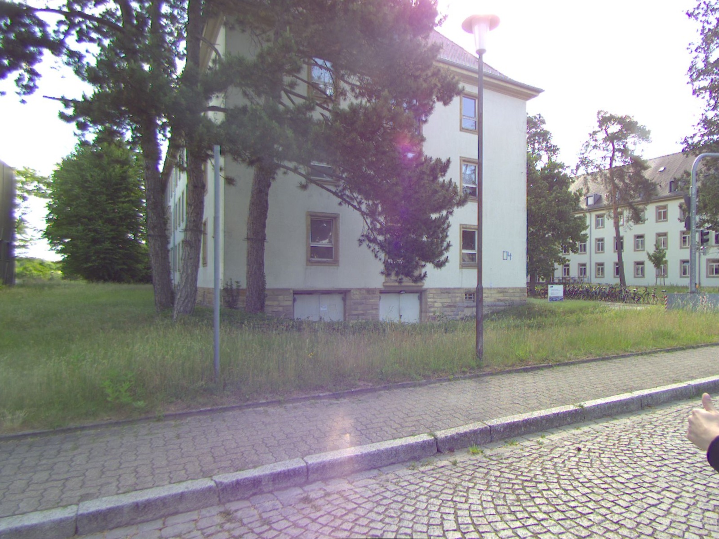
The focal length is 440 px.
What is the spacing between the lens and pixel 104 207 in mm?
44445

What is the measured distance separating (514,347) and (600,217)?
64.9 m

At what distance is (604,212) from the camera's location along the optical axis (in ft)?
172

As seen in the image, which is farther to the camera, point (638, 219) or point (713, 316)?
point (638, 219)

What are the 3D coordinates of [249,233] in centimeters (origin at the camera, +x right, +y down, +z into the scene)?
(-348, -109, 1437)

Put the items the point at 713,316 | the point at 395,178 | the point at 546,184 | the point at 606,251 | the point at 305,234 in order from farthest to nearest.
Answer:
1. the point at 606,251
2. the point at 546,184
3. the point at 305,234
4. the point at 713,316
5. the point at 395,178

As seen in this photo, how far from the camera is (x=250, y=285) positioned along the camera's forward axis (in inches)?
573

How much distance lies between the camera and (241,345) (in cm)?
686

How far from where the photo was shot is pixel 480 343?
7.62m

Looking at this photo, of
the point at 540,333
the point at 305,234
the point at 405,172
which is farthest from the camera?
the point at 305,234

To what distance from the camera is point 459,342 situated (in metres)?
7.44

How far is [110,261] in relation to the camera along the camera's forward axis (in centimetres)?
4464

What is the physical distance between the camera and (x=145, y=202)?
549 inches

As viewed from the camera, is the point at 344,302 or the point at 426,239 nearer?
the point at 426,239

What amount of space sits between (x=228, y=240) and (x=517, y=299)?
52.2ft

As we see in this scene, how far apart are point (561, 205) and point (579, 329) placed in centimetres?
2851

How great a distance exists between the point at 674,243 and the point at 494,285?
145 feet

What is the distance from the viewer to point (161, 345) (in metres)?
6.85

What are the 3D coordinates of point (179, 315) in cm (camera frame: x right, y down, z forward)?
(-435, 107, 1108)

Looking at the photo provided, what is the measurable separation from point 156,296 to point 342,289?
841cm

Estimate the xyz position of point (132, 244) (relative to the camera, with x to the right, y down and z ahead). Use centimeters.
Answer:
(-2808, -296, 5702)

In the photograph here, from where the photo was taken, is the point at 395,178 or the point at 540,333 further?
the point at 395,178

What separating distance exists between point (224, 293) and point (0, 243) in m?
28.9
